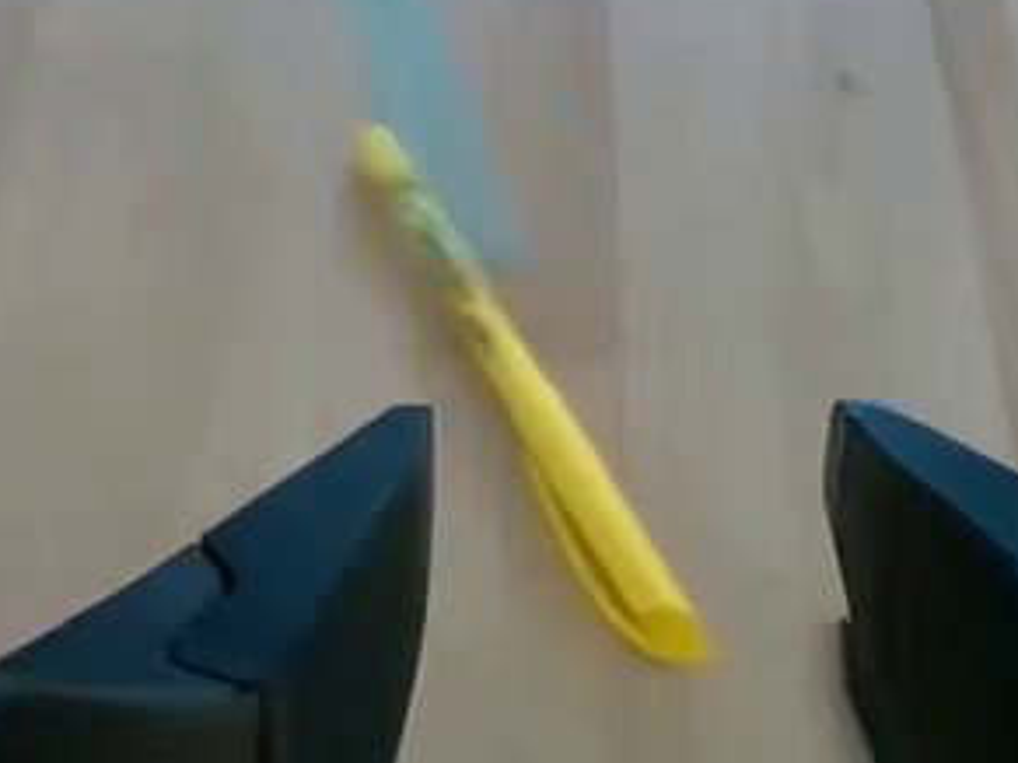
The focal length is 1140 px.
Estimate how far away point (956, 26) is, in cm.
31.9
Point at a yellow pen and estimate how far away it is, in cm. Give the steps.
Position in the image: (603, 540)
Edge pixels: (359, 146), (679, 664)
Span in pixels = sqrt((679 - 359)^2 + (664 - 146)^2) = 609 px
True span: about 13.6 cm
Distance from the camera = focal length * true span / span in pixels = 1140 * 13.6 / 609 = 25.5 cm
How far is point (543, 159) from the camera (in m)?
0.278
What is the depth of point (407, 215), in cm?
26.6
